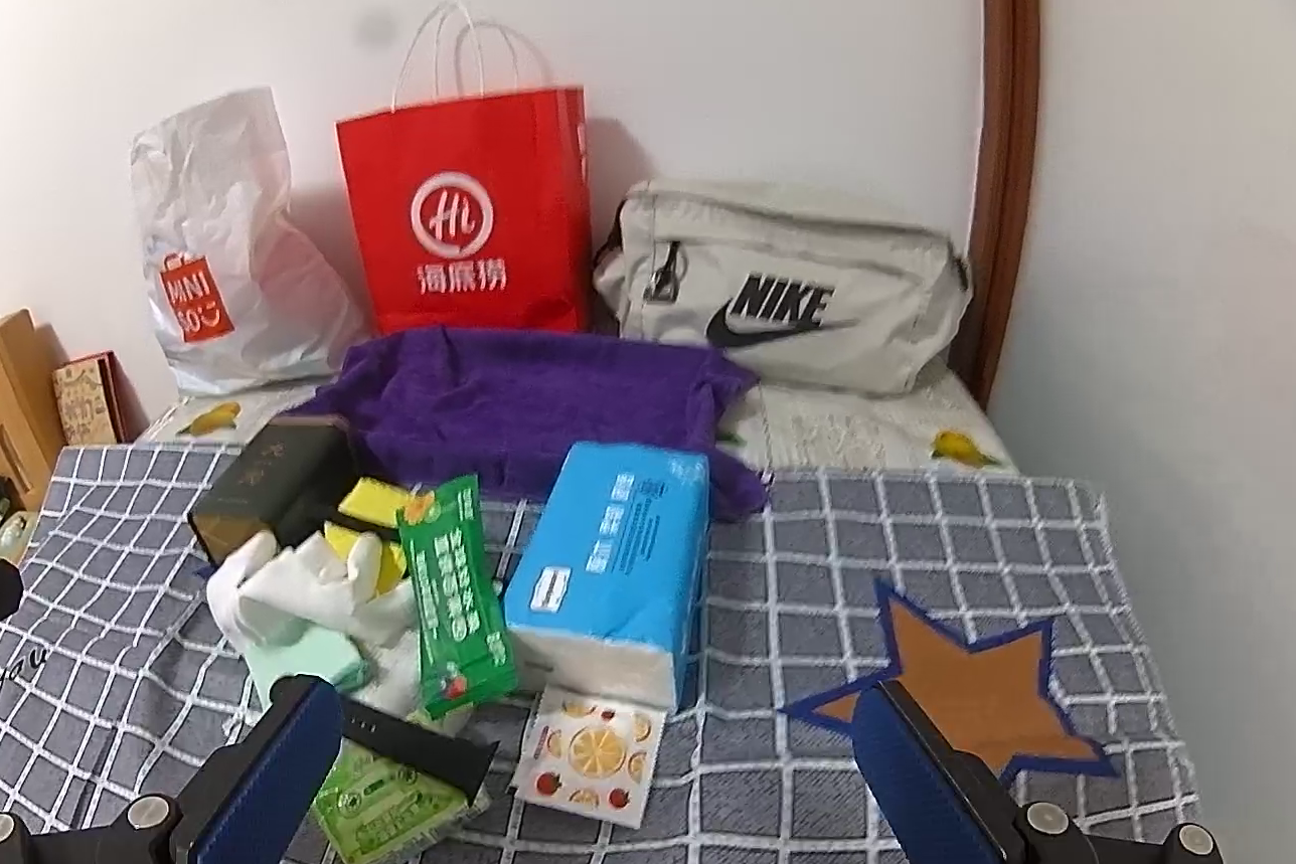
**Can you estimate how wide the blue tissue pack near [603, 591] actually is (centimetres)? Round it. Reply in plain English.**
The span of the blue tissue pack near [603, 591] from edge to edge is 9 centimetres.

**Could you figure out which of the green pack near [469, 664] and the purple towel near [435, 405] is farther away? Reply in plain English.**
Of the green pack near [469, 664] and the purple towel near [435, 405], the more distant from the viewpoint is the purple towel.

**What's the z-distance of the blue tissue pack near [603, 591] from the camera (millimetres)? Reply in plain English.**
The blue tissue pack near [603, 591] is at a depth of 293 millimetres.

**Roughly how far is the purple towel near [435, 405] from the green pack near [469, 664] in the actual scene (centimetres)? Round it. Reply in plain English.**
From the purple towel near [435, 405] to the green pack near [469, 664] it is 32 centimetres.

